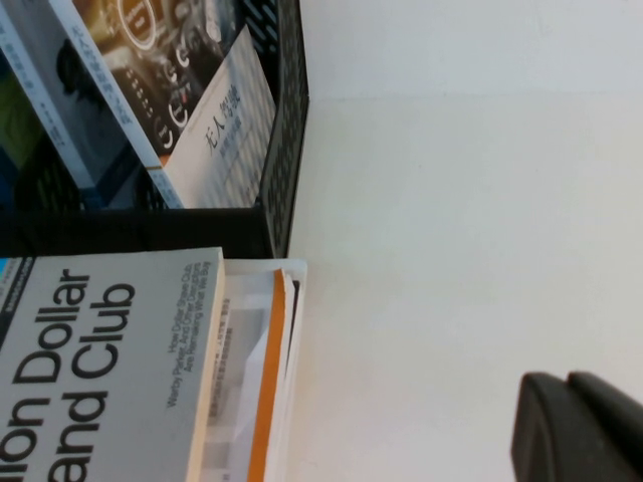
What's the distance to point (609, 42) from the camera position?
561 mm

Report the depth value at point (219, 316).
335 mm

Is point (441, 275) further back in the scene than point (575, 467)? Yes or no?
Yes

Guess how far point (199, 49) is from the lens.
439 mm

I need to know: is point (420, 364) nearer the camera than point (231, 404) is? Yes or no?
No

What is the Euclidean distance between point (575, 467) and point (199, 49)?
415 mm

